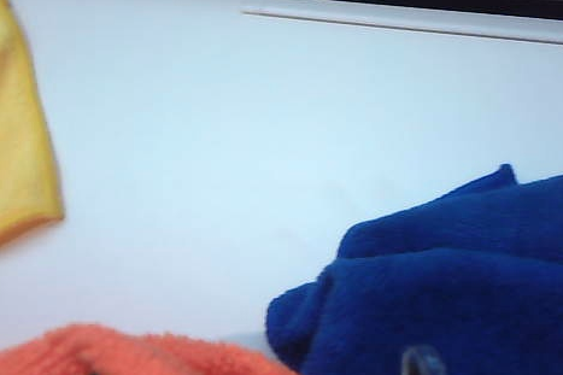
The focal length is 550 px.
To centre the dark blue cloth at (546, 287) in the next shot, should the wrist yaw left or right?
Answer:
right
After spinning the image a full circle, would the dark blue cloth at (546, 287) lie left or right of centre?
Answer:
right
